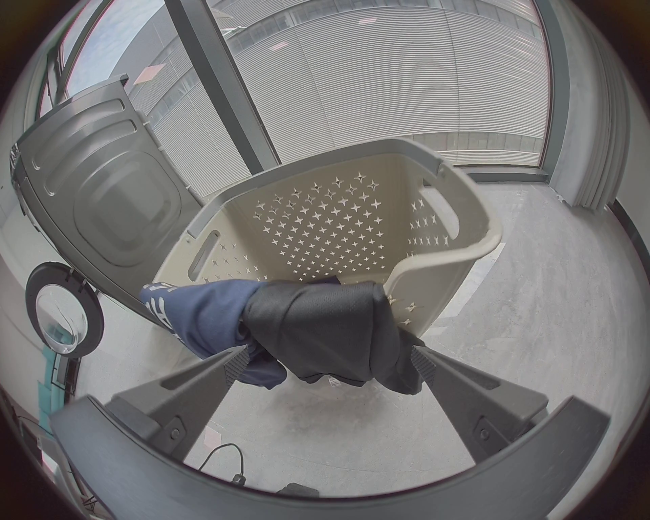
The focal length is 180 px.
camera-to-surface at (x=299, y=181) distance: 29.7 centimetres
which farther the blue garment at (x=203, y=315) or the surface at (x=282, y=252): the surface at (x=282, y=252)
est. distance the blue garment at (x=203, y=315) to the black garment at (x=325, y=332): 10.5 centimetres
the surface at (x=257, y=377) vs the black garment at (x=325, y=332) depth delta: 8.9 centimetres
